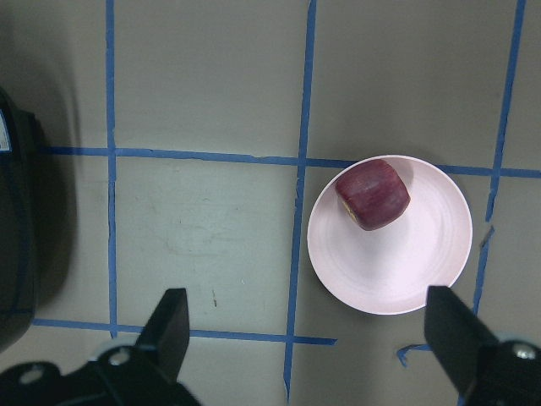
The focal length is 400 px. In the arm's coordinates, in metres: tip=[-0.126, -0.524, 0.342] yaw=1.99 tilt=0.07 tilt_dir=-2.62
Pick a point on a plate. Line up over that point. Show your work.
Plate: pixel (380, 271)
Spot straight below the gripper: (295, 196)
Error right in the picture ≈ 0.108 m
Error up in the picture ≈ -0.097 m
Picture right, in the arm's axes = (cos(yaw), sin(yaw)) = (cos(1.99), sin(1.99)) = (-0.407, 0.913)
Picture up, in the arm's axes = (-sin(yaw), cos(yaw)) = (-0.913, -0.407)
Move = error right · picture right + error up · picture up = 0.108 · (-0.407, 0.913) + (-0.097) · (-0.913, -0.407) = (0.045, 0.138) m
New position = tip + move = (-0.126, -0.524) + (0.045, 0.138) = (-0.081, -0.386) m
Distance to move = √(0.045² + 0.138²) = 0.145 m
Lined up already (within 0.02 m)? 0.145 ≥ 0.02, so no
